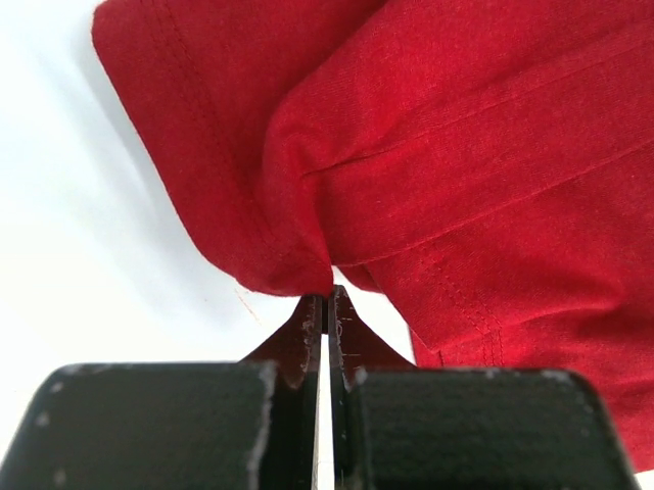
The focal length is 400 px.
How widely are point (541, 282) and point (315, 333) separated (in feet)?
0.324

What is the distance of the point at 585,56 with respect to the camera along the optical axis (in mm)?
124

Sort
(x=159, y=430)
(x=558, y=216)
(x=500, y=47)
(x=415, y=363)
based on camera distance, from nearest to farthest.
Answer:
(x=159, y=430) < (x=500, y=47) < (x=558, y=216) < (x=415, y=363)

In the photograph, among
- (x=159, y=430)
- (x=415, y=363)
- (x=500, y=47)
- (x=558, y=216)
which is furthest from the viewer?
(x=415, y=363)

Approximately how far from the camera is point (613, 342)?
0.522ft

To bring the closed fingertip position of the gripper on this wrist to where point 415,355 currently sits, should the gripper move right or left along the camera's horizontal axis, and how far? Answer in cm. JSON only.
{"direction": "right", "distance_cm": 3.9}

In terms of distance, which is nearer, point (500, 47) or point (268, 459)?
point (268, 459)

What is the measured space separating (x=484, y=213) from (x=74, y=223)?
0.156 metres

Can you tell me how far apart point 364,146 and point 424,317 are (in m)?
0.068

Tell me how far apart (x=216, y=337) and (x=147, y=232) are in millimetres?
54

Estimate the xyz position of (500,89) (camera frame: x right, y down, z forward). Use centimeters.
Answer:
(5.4, -4.9, 12.8)

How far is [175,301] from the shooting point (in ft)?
0.554

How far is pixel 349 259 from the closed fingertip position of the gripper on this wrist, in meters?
0.015

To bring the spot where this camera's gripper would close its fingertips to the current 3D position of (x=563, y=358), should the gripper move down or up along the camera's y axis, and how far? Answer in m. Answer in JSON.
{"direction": "down", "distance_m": 0.031}

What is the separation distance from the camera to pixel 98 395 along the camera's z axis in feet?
0.110

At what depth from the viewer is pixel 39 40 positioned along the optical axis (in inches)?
5.06

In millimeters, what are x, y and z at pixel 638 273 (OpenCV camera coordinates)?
(116, 12, 150)

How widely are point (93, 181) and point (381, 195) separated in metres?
0.106

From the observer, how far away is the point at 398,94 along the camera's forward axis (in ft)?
0.412

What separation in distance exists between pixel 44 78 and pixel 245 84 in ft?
0.221

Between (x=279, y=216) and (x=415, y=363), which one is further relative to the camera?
(x=415, y=363)

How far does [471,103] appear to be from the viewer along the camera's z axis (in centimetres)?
12.9

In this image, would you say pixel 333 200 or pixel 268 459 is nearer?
pixel 268 459

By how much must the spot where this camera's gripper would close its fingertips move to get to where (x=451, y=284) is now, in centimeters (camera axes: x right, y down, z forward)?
(4.7, -0.2, 0.2)

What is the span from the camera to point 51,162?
146 millimetres

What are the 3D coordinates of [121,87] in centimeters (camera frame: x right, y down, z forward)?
(-6.9, -5.1, 13.1)

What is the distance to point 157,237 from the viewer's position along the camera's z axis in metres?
0.156
